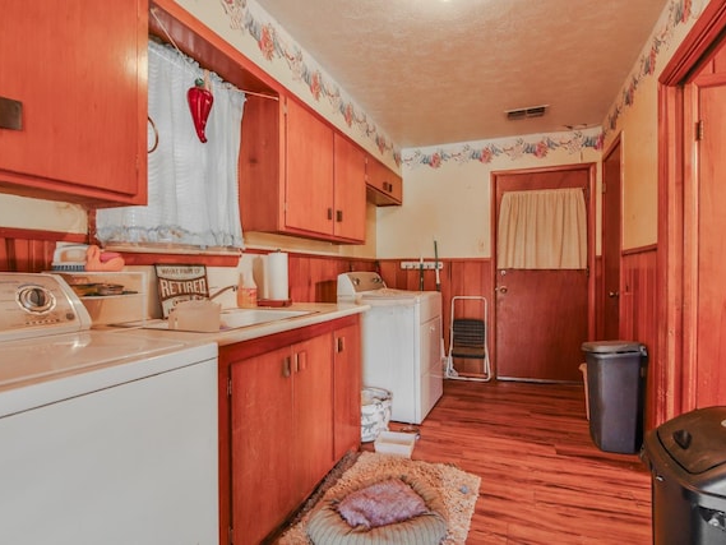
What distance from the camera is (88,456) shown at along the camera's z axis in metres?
0.77

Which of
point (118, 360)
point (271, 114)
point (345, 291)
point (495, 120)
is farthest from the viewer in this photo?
point (495, 120)

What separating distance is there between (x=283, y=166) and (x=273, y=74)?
0.46 metres

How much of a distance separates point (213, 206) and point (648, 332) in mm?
2446

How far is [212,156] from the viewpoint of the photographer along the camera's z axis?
195 centimetres

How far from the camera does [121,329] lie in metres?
1.31

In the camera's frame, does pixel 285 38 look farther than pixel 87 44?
Yes

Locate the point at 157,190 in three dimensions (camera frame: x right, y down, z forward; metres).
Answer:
(-0.83, -0.33, 1.67)

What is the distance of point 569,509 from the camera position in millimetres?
1781

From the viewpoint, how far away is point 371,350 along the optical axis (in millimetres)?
2923

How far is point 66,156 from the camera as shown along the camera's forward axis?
1110 mm

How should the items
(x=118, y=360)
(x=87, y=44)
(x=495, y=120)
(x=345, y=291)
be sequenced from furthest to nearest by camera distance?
(x=495, y=120) → (x=345, y=291) → (x=87, y=44) → (x=118, y=360)

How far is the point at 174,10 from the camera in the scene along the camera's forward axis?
58.2 inches

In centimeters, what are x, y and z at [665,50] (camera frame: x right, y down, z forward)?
(152, -112, 200)

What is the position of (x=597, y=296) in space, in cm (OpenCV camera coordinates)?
(213, 22, 363)

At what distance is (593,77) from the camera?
267 centimetres

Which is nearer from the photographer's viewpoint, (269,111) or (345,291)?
(269,111)

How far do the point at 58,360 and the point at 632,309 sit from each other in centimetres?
293

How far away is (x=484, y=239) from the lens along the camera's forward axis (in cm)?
396

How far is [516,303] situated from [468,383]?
35.5 inches

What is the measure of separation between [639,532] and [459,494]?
719mm

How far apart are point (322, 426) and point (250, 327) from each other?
2.41 ft

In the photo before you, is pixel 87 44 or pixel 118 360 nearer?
pixel 118 360
